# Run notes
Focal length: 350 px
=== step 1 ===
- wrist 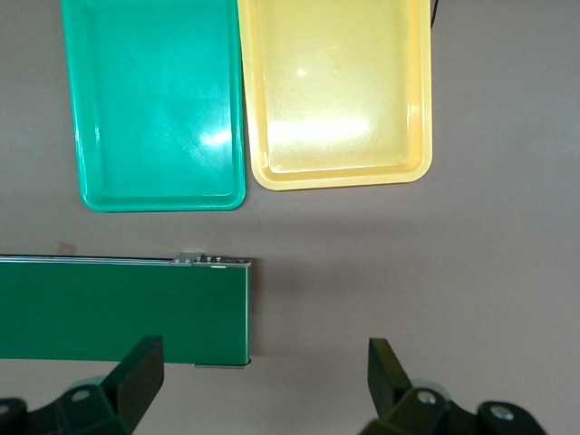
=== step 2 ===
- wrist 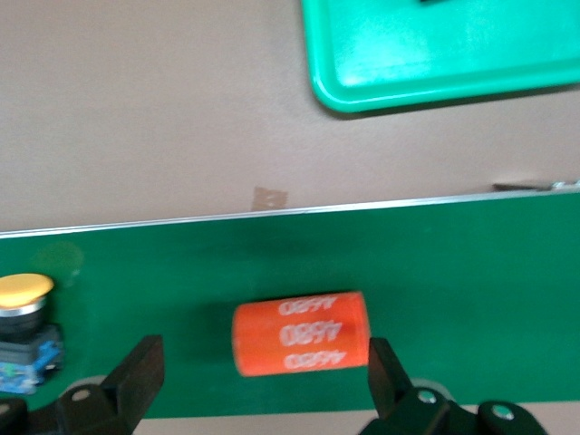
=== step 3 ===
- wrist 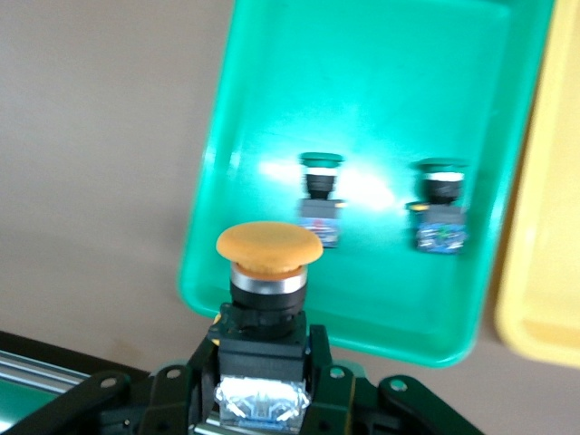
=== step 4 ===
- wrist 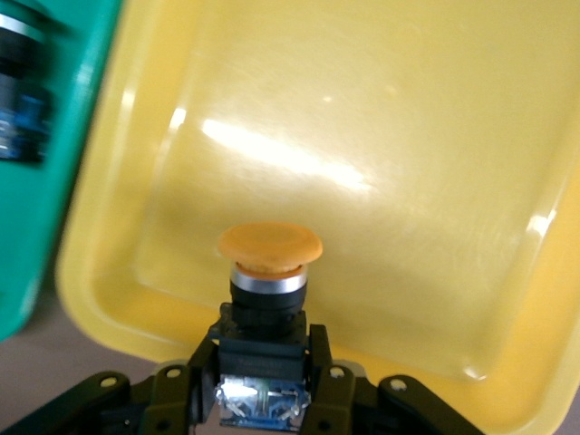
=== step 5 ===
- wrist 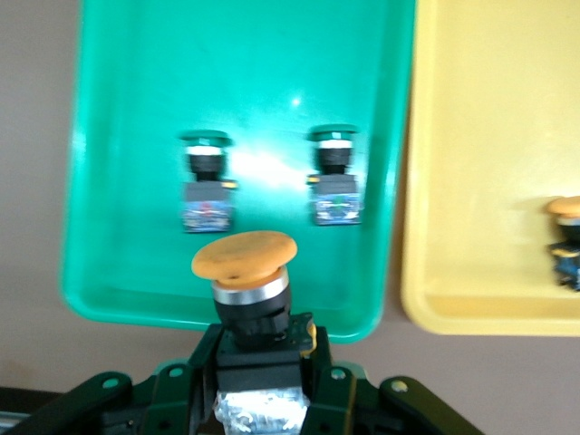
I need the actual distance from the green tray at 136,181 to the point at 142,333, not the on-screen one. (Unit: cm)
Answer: about 12.8 centimetres
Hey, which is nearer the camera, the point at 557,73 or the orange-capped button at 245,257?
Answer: the orange-capped button at 245,257
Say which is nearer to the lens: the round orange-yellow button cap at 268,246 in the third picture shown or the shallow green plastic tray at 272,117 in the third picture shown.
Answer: the round orange-yellow button cap
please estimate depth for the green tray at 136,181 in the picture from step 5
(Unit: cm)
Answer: about 29.0 centimetres
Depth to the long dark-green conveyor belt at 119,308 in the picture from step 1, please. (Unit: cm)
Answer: about 50.4 centimetres
